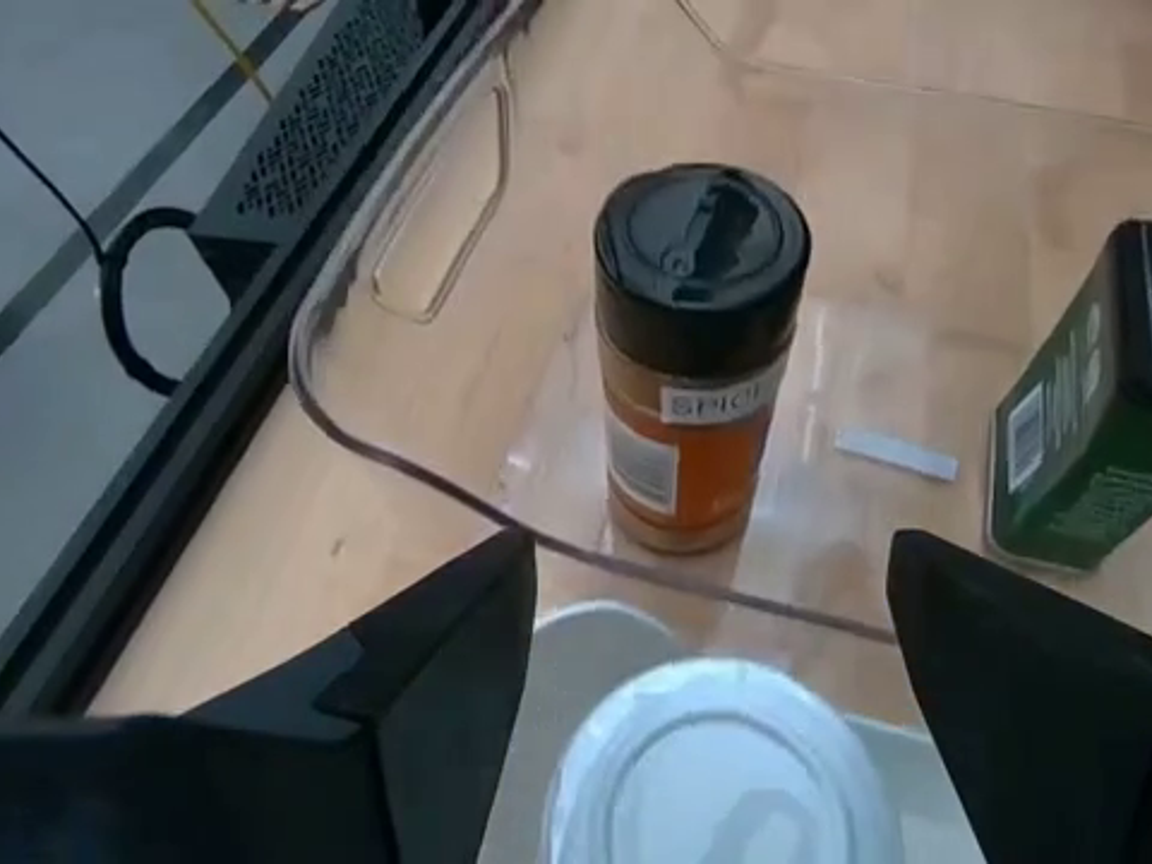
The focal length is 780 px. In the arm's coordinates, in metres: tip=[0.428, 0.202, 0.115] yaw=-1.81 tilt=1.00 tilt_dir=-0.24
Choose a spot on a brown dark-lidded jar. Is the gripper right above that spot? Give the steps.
Brown dark-lidded jar: pixel (699, 224)
Spot straight below the gripper: (686, 782)
Gap right in the image ≈ 0.003 m
Gap up in the image ≈ 0.081 m
Image right, in the arm's axes = (cos(yaw), sin(yaw)) = (cos(-1.81), sin(-1.81)) = (-0.237, -0.972)
Image up, in the arm's axes = (-sin(yaw), cos(yaw)) = (0.972, -0.237)
Move = gap right · image right + gap up · image up = 0.003 · (-0.237, -0.972) + 0.081 · (0.972, -0.237) = (0.078, -0.022) m
Goal = tip + move = (0.428, 0.202) + (0.078, -0.022) = (0.506, 0.180) m
Distance to move = √(0.078² + (-0.022)²) = 0.081 m
Lined up (within 0.02 m)? 0.081 ≥ 0.02, so no
